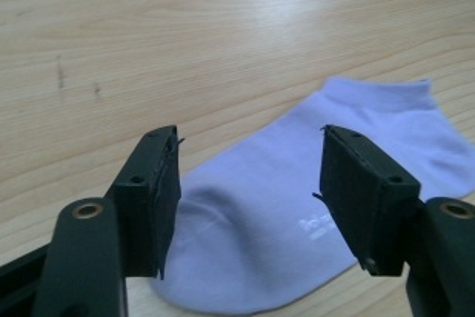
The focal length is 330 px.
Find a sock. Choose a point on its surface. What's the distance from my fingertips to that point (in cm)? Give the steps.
Where the fingertips would meet: at (245, 154), depth ≈ 11.4 cm
Sock: at (259, 250), depth ≈ 14.7 cm
Ahead = object depth - fingertip depth = 14.7 - 11.4 = 3.3 cm
Right of the fingertips ≈ 0.9 cm
Down from the fingertips ≈ 4.4 cm
Distance = √(ahead² + right² + down²) = √(3.3² + 0.9² + 4.4²) = 5.6 cm
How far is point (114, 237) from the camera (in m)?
0.060
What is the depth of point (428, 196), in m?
0.168
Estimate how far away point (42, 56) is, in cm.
21.9
